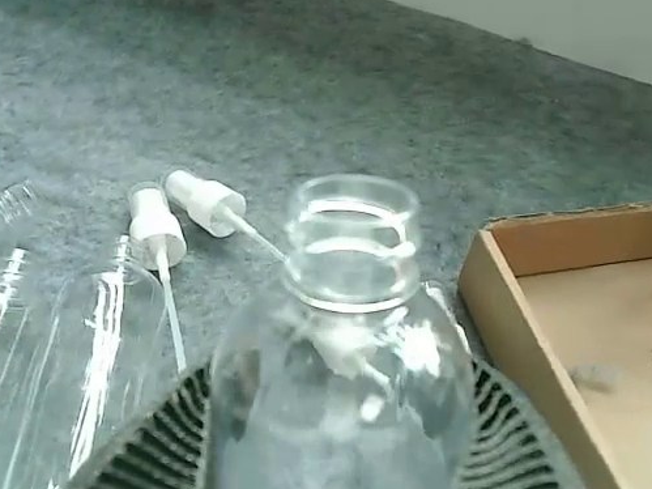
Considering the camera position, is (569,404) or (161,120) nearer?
(569,404)

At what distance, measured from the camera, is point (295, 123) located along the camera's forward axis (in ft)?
1.137

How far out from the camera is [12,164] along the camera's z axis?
11.83 inches

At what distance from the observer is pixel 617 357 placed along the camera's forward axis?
264mm

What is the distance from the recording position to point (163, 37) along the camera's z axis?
0.384m

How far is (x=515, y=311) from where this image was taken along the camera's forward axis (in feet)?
0.757

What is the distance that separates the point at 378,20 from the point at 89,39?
196 mm

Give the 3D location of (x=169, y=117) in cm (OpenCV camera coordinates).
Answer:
(-8.9, -7.2, 33.7)

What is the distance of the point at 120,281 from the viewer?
0.264m

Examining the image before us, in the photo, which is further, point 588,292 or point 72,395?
point 588,292

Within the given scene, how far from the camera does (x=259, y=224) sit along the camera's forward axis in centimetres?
29.4

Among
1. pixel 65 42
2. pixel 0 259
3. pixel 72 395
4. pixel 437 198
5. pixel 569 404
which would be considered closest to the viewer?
pixel 569 404

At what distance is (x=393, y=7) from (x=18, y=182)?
0.287 m

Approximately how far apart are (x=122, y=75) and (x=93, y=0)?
85mm

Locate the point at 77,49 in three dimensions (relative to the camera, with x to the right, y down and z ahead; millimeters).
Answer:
(-152, -120, 365)

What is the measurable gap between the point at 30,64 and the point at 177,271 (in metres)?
0.177

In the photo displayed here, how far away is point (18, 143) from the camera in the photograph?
308 mm

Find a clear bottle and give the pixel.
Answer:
(346, 348)
